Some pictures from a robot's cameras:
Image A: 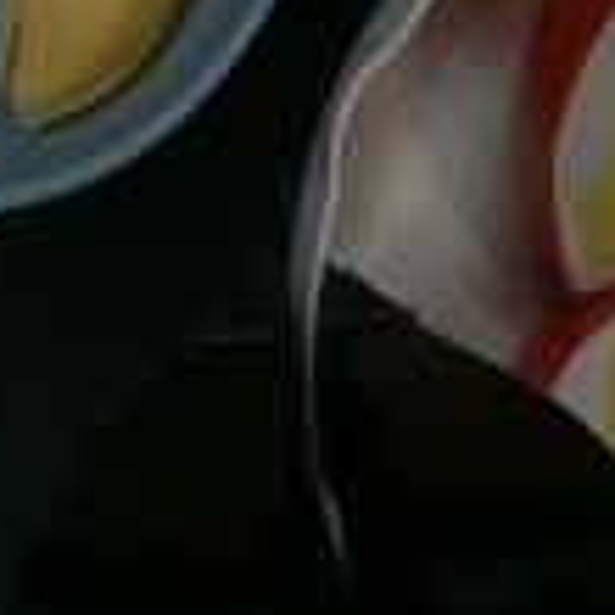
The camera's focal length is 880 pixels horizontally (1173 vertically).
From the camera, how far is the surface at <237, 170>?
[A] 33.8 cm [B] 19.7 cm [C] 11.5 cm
B
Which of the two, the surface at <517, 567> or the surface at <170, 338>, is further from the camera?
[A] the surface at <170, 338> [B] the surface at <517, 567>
A
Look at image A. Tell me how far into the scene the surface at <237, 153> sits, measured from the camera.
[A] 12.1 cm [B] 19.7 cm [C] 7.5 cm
B
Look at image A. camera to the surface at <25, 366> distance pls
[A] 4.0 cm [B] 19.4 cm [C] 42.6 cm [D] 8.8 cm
B
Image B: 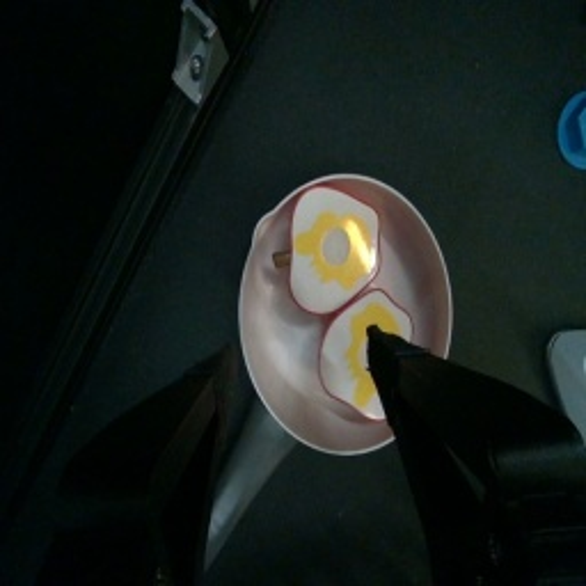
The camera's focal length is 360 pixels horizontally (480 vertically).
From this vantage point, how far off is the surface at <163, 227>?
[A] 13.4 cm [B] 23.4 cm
B
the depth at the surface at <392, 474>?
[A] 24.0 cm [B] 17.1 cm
A
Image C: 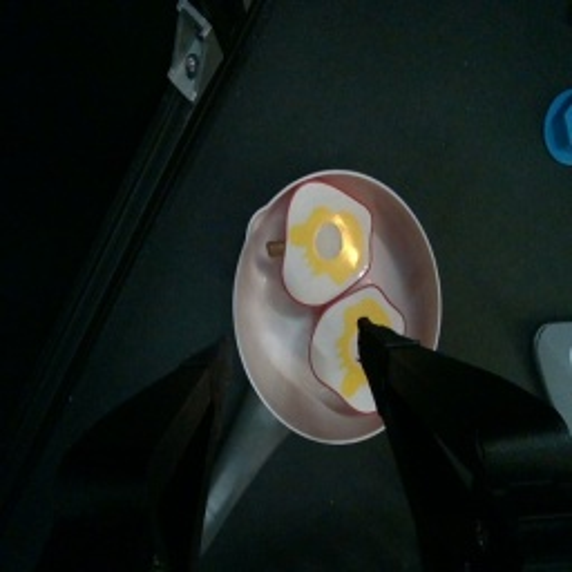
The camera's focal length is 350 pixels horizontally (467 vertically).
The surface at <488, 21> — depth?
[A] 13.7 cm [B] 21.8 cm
B
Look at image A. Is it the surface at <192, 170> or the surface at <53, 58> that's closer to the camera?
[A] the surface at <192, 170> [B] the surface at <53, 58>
B
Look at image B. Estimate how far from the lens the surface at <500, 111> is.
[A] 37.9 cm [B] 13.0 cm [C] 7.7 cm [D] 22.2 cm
D
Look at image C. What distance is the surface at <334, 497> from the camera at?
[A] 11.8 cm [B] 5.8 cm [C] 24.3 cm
C
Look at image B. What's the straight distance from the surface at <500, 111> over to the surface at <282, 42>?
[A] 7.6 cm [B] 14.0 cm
B
